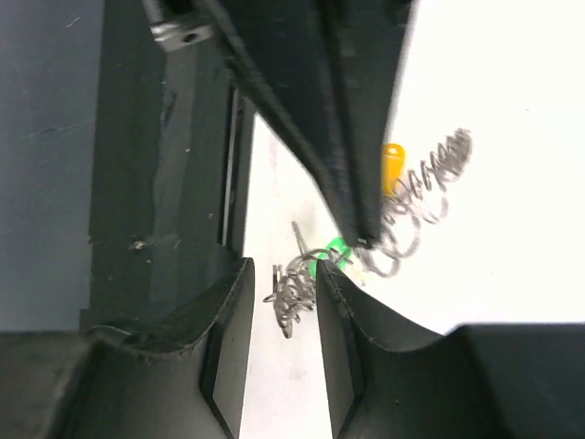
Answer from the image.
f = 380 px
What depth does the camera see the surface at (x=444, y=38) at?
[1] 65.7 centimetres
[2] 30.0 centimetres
2
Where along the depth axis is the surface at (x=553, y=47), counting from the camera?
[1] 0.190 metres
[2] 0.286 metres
2
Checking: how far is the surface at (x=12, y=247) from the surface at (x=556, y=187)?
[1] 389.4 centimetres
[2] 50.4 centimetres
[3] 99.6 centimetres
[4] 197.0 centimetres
2
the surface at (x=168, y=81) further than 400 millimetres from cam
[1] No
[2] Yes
1
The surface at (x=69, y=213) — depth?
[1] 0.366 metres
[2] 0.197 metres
1
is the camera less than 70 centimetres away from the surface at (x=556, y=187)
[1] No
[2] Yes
2
